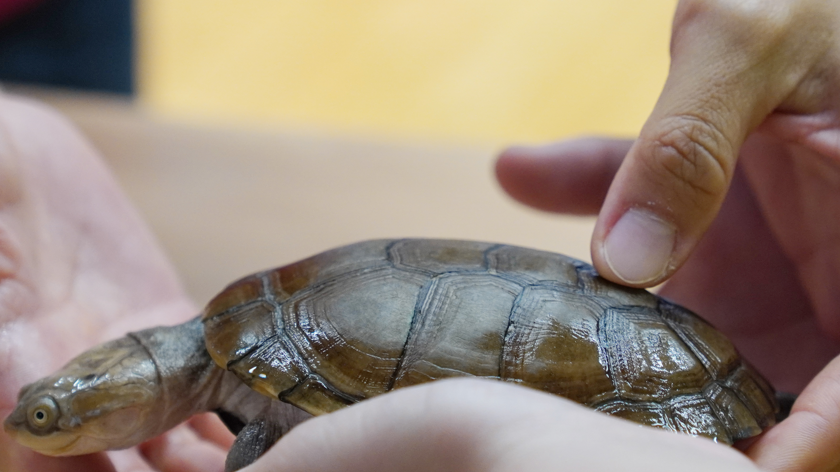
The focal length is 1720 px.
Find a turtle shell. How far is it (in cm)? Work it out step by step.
Position in the image: (478, 332)
Edge pixels: (209, 307), (769, 384)
Size in pixels = √((769 − 209)² + (384 − 307)²) = 565 px
Physical size ≈ 11.3 cm
Distance from the camera = focal length × physical size / size in pixels = 1720 × 11.3 / 565 = 34.4 cm
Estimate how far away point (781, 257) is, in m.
0.40
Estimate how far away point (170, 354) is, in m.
0.36
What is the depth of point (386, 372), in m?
0.34
